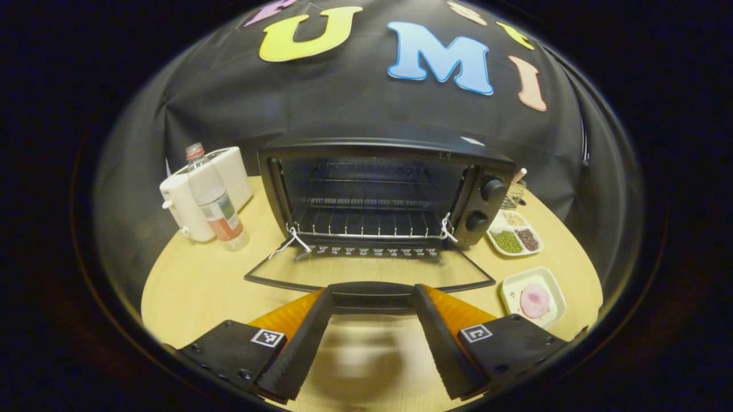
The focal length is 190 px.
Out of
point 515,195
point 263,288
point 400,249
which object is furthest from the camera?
point 515,195

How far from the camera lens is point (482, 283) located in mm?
229

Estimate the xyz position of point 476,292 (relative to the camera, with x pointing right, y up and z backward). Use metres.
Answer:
(0.166, -0.143, -0.216)

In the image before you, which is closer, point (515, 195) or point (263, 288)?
point (263, 288)

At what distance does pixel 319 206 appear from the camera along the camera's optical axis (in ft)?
1.116

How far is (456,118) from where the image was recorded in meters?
0.438

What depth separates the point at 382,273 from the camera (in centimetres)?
25.7

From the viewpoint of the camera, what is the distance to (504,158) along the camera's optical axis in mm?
181

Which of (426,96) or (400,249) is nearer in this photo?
(400,249)

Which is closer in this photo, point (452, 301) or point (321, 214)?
point (452, 301)

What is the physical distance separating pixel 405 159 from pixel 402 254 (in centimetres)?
17.8

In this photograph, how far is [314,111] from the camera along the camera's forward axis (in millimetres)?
434

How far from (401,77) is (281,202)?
1.547 feet

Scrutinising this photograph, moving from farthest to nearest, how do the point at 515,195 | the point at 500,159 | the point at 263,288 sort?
the point at 515,195 → the point at 263,288 → the point at 500,159

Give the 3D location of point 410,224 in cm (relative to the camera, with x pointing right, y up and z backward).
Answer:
(7.7, -2.9, -31.8)

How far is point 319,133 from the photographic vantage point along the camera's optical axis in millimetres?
229

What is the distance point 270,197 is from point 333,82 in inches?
16.05

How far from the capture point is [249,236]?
31.7 cm

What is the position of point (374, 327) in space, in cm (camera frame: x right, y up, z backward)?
(0.8, -16.5, -18.4)

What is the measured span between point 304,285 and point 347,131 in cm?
25.4

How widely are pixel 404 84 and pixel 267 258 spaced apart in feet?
1.867

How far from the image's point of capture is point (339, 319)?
193mm

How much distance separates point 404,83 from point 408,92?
33 millimetres
